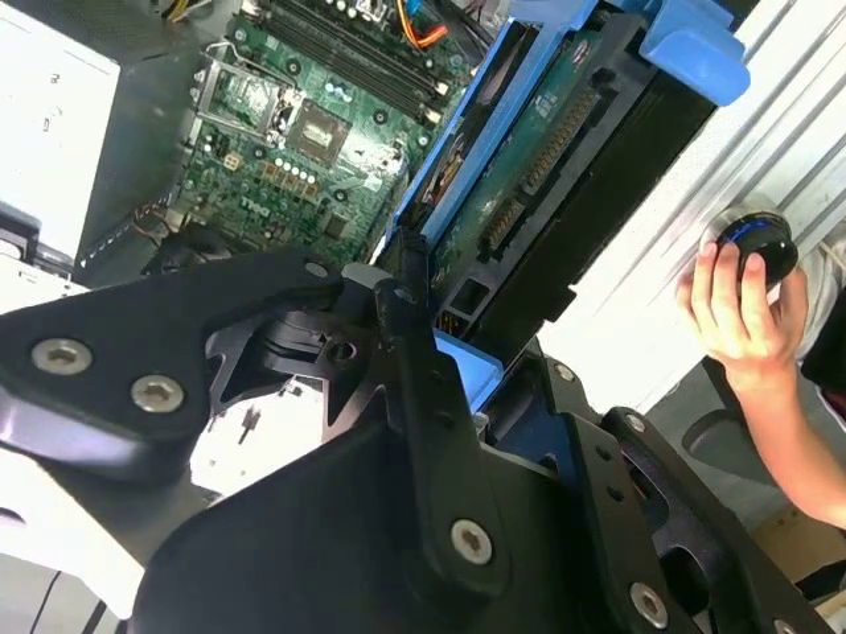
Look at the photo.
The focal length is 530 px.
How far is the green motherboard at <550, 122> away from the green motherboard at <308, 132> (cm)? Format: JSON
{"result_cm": 34.9}

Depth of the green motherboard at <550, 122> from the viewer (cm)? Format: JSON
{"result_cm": 11.0}

